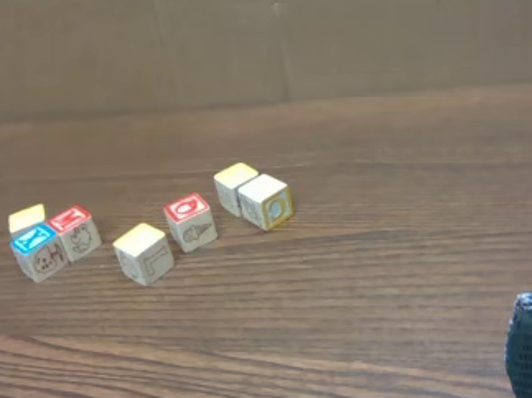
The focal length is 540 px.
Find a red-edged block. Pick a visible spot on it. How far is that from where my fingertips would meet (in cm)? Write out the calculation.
Where the fingertips would meet: pixel (244, 323), depth ≈ 9.5 cm
Red-edged block: pixel (73, 226), depth ≈ 43.7 cm
Ahead = object depth - fingertip depth = 43.7 - 9.5 = 34.2 cm
Right of the fingertips ≈ -14.1 cm
Down from the fingertips ≈ 4.6 cm
Total distance = sqrt(ahead^2 + right^2 + down^2) = sqrt(34.2^2 + (-14.1)^2 + 4.6^2) = 37.3 cm
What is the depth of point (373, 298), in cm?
34.2
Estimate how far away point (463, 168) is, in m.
0.450
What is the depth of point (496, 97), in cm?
55.2
